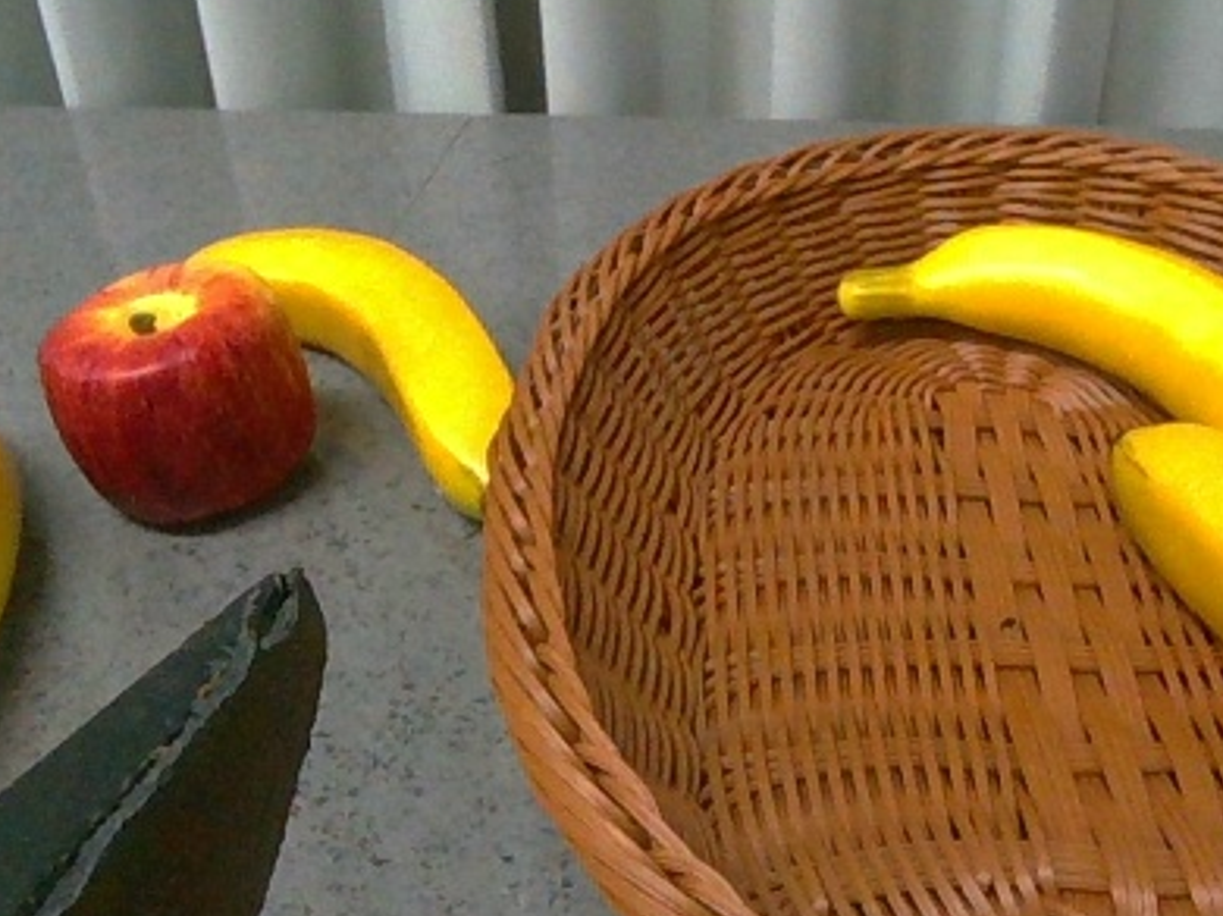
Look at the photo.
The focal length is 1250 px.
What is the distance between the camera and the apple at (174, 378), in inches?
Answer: The depth is 12.7 in.
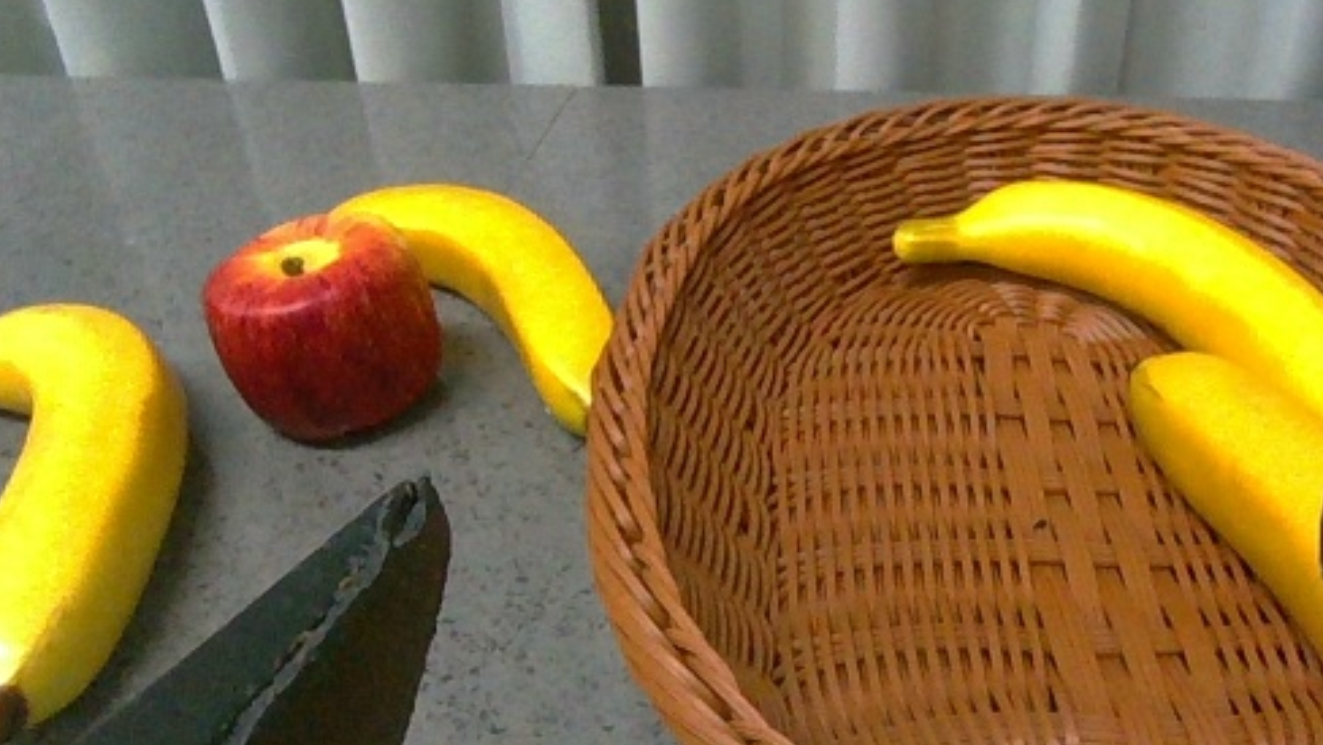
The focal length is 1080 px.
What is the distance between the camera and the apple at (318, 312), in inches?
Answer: The depth is 12.7 in.
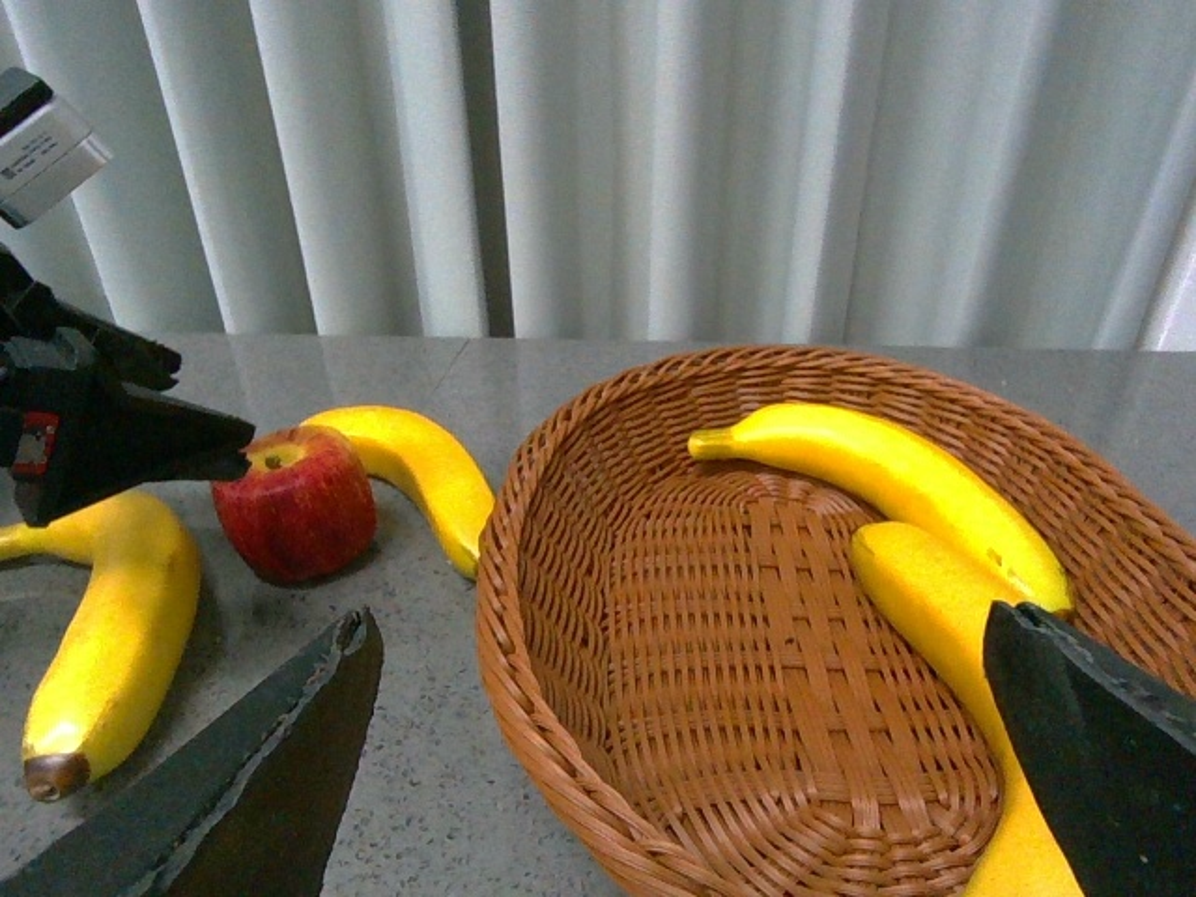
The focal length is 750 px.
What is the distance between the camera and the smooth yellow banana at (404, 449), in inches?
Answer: The depth is 15.3 in.
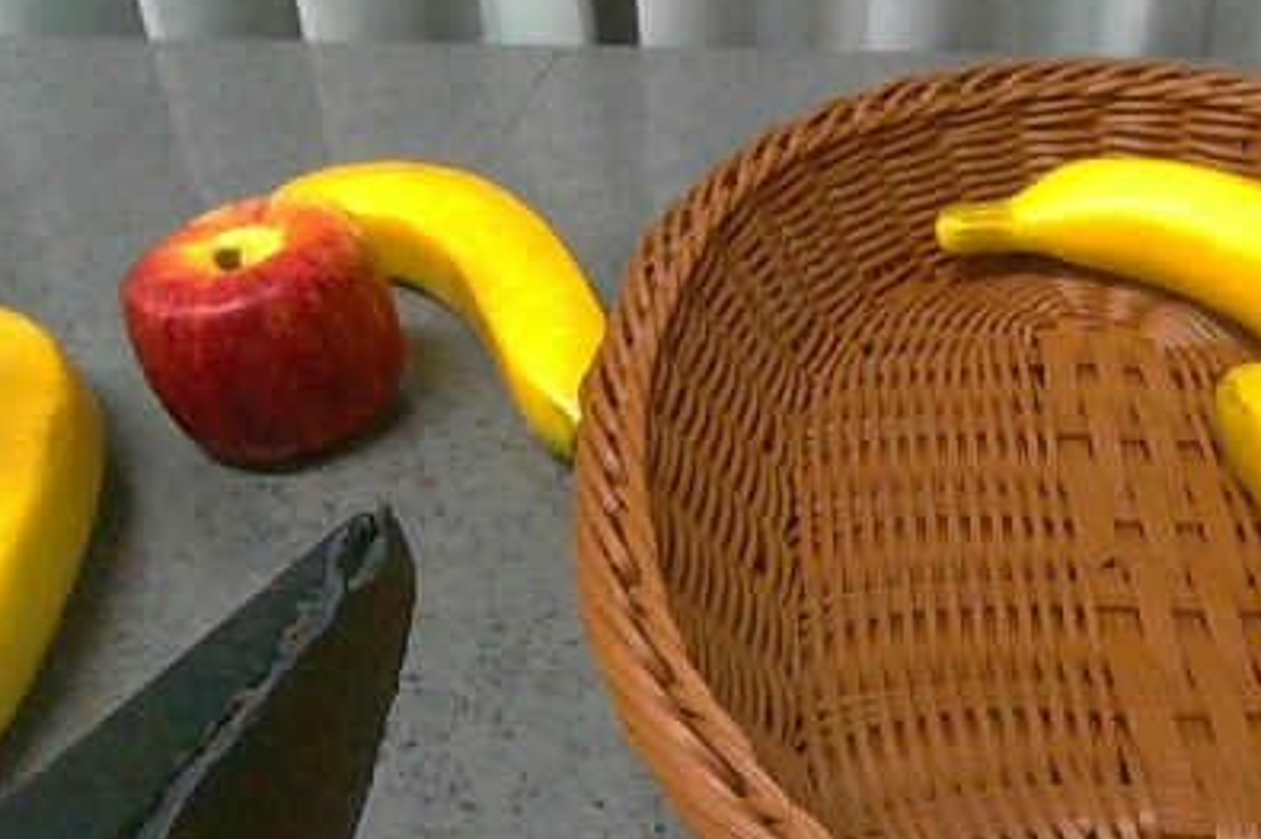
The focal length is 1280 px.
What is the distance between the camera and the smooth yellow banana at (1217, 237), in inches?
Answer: The depth is 14.4 in.
